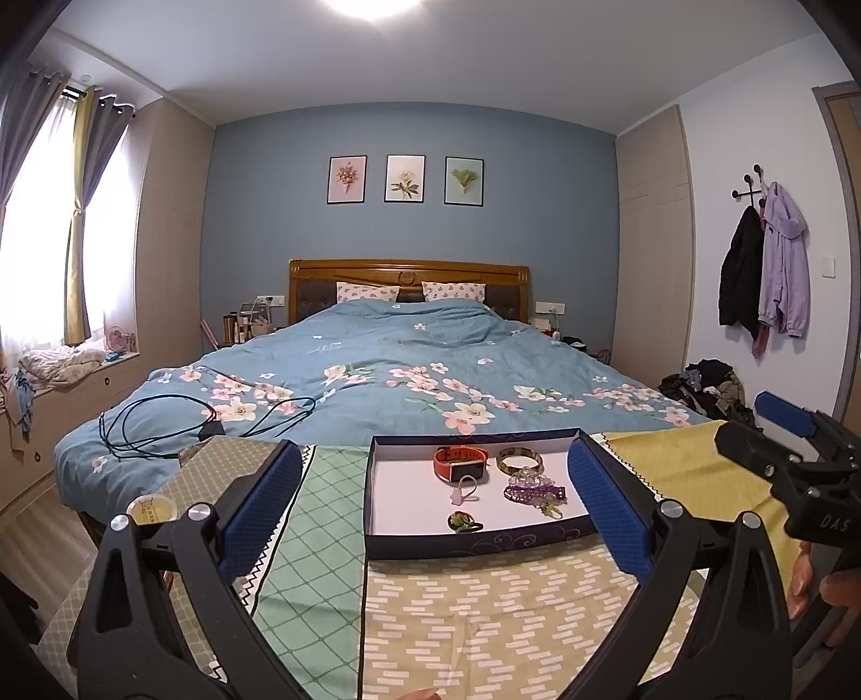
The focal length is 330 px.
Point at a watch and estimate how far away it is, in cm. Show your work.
Position in the image: (460, 464)
Edge pixels: (433, 465), (487, 465)
Size in the image = 487 - 433 = 54 px
True size ~ 6.4 cm
Depth = focal length * true size / size in the image = 330 * 6.4 / 54 = 39.1 cm
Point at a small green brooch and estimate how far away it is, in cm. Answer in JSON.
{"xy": [461, 521], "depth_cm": 29.1}
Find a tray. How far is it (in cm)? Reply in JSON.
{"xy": [377, 538], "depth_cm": 23.5}
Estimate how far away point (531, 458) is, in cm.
42.5
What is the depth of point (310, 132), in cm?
217.6
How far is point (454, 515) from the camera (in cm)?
30.2
